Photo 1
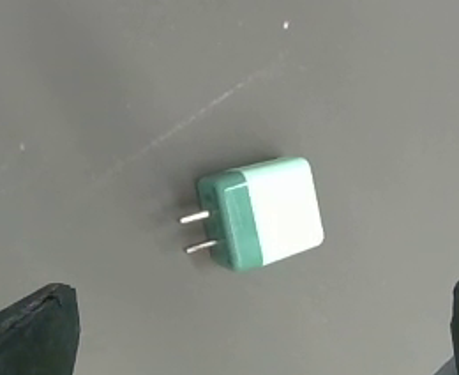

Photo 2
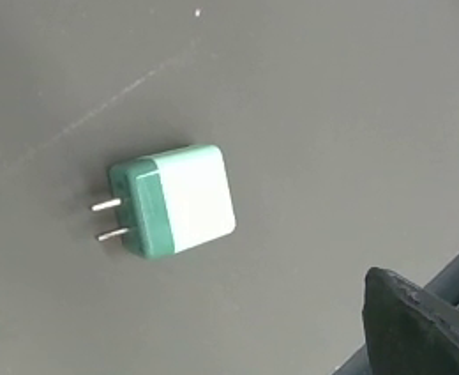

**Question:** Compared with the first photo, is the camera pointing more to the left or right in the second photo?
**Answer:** right

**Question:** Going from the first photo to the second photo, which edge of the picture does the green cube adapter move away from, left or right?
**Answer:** right

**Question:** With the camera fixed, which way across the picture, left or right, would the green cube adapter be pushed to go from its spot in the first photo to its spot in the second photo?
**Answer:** left

